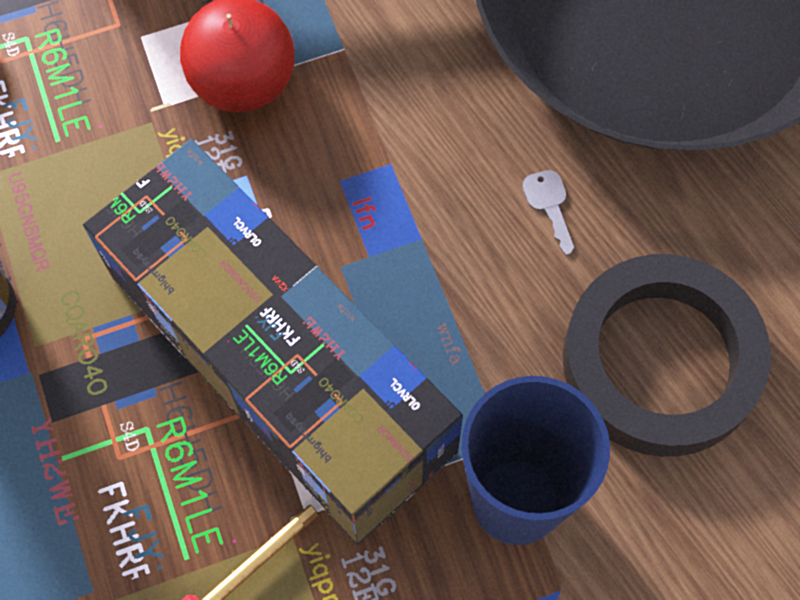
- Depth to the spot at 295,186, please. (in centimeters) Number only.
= 78.1
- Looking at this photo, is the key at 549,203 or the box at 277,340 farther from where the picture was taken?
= key
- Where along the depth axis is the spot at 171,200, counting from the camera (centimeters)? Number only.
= 69.4
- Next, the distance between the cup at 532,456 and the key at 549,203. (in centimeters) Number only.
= 15.6
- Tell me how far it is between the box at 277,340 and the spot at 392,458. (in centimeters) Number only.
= 8.4
